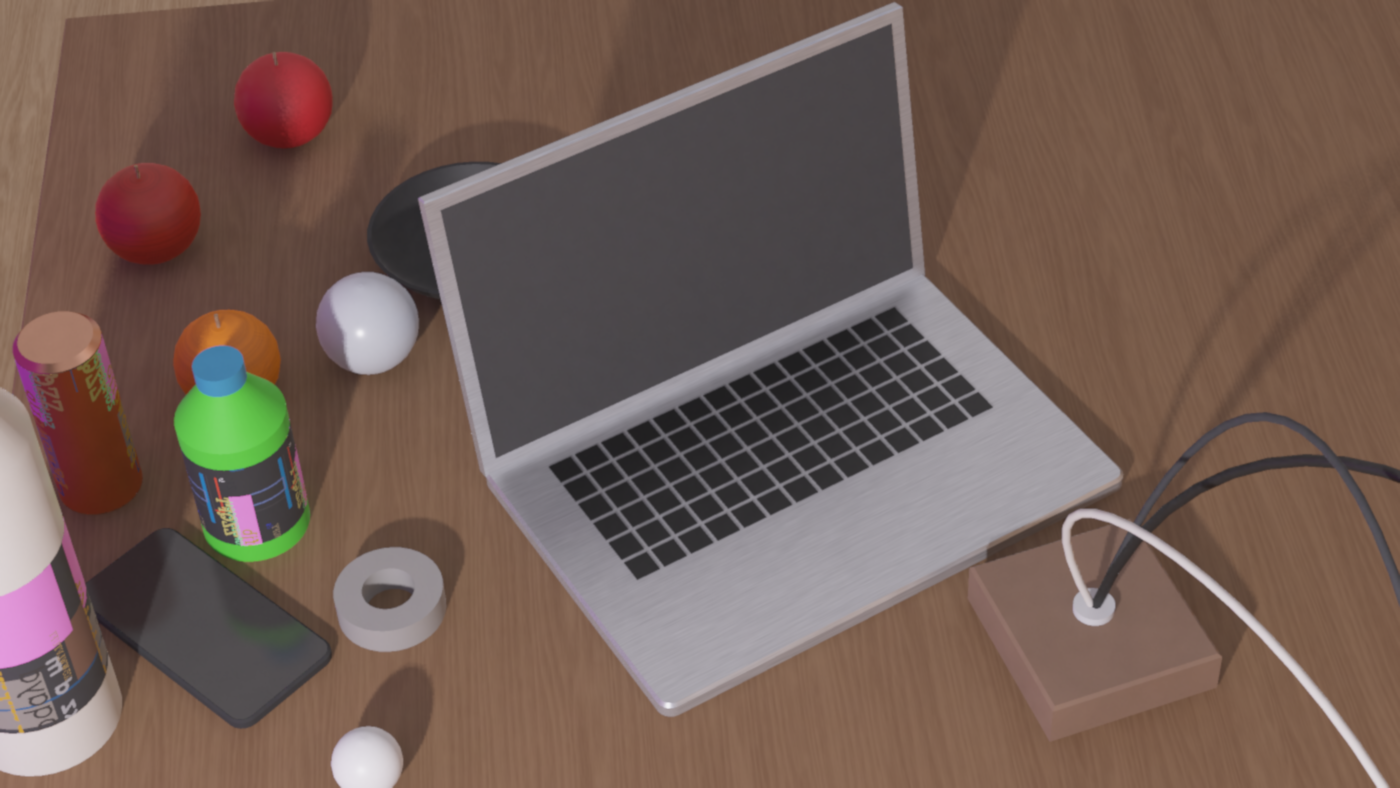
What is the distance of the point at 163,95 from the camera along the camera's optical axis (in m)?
1.877

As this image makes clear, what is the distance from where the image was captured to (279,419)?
58.84 inches

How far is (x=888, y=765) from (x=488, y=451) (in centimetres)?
33.1

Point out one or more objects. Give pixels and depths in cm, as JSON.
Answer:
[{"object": "can", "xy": [78, 412], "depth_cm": 151.2}, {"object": "ball", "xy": [367, 759], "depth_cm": 139.3}]

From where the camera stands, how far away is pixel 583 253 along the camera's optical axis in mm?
1530

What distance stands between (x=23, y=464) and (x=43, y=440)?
9.75 inches

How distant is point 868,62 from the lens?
1.573 m

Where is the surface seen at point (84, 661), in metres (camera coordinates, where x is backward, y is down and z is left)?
(-1.407, 0.150, 0.346)

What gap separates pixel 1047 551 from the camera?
1486 millimetres

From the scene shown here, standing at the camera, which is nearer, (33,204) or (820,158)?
(820,158)

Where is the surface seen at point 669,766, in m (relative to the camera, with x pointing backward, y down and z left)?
(-1.426, 0.212, 0.017)

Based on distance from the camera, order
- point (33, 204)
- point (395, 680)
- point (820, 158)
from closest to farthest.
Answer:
1. point (395, 680)
2. point (820, 158)
3. point (33, 204)

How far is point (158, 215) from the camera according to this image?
5.577 feet

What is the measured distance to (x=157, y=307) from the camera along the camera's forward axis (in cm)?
171.3

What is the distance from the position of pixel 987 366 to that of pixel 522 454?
307mm

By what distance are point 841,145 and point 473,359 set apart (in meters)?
0.275

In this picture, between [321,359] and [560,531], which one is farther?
[321,359]

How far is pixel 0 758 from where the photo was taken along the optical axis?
1.433 meters
